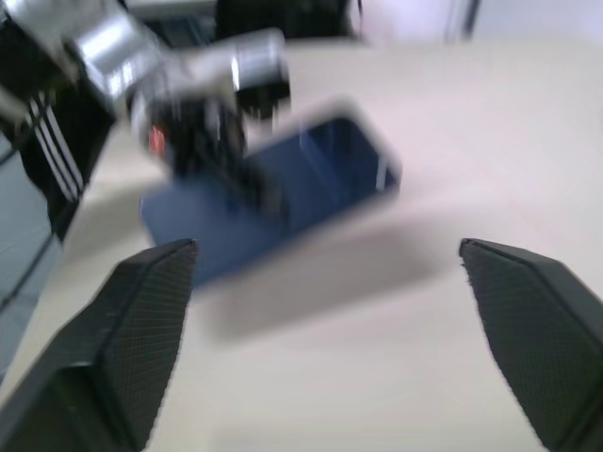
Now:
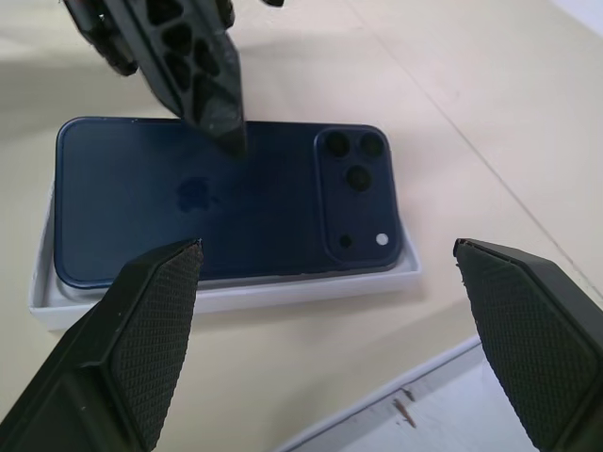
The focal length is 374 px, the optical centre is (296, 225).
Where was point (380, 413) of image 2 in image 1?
out of view
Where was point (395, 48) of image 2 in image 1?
[580, 229]
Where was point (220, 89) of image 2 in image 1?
moved
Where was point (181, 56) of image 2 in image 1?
moved
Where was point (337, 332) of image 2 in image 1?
out of view
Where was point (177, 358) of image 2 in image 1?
on the gripper
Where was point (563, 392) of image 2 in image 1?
on the gripper
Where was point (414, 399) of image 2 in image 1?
out of view
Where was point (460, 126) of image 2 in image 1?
out of view
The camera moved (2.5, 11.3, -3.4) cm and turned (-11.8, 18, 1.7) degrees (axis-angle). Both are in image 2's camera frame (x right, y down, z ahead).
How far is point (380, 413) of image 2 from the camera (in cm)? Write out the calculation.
Same point in image 1: out of view, so can't triangulate
Estimated depth ≈ 16.2 cm
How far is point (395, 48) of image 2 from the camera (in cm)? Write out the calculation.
Same point in image 1: (580, 229)
Lens distortion: small
With the camera's turn undone = (580, 229) rotated by (11.8, -18, -1.7) degrees = (429, 150)
Disparity in y = 150 - 48 = 102 px
Pixels from centre = 150 - 225 = -75 px
Depth = (focal length * move down - pixels from centre * move ahead) / disparity = (374 * 11.3 - (-75) * (-3.4)) / 102 = (4226.2 - 255) / 102 = 3971.2 / 102 = 38.9 cm
